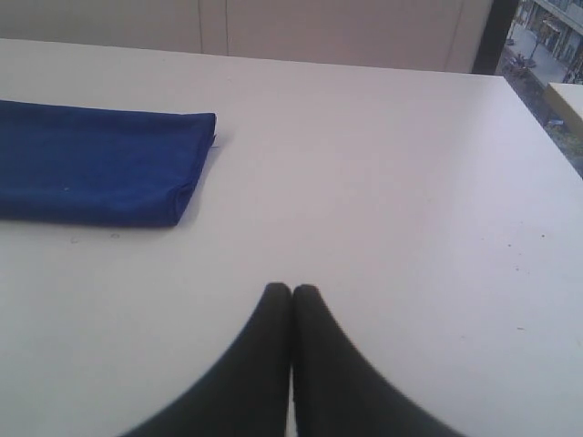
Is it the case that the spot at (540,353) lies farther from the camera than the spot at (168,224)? no
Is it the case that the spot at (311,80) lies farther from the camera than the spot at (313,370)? yes
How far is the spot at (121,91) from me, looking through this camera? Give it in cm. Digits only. 58.6
